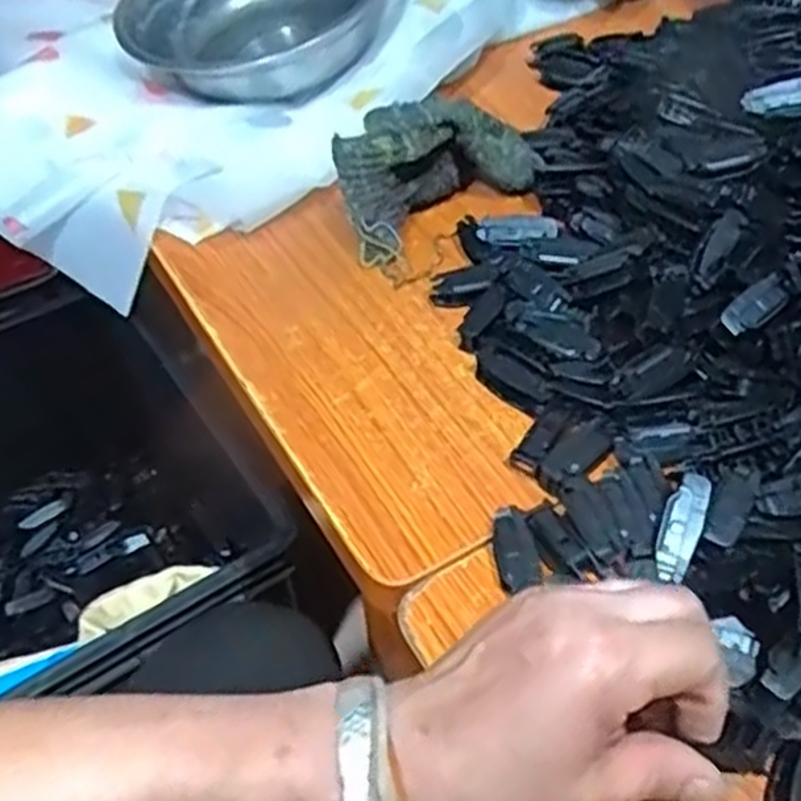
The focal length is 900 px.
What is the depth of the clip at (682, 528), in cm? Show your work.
Endpoints: (698, 473), (664, 581)
True size ≈ 5.1 cm
Size in pixels = √((698 - 664)² + (581 - 473)²) = 113 px
Distance = focal length · true size / size in pixels = 900 · 5.1 / 113 = 40.6 cm
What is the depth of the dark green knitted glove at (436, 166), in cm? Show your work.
Endpoints: (360, 254), (540, 158)
True size ≈ 12.8 cm
Size in pixels = √((540 - 360)² + (254 - 158)²) = 204 px
Distance = focal length · true size / size in pixels = 900 · 12.8 / 204 = 56.5 cm
